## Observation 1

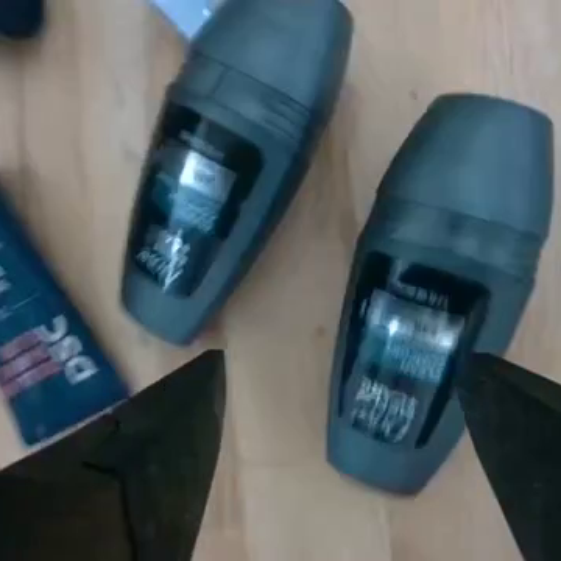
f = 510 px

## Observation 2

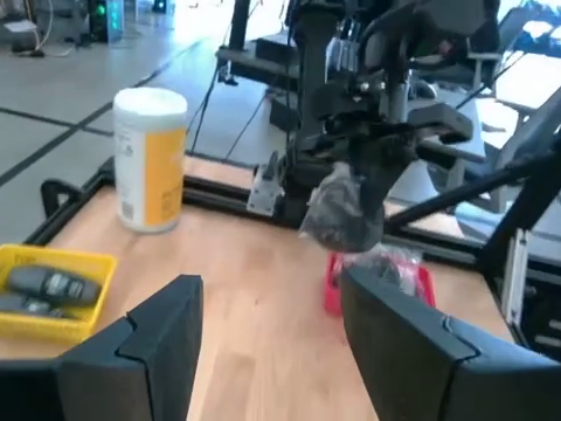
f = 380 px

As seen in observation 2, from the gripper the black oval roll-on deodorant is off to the left.
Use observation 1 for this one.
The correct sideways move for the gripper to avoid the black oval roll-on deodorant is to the left.
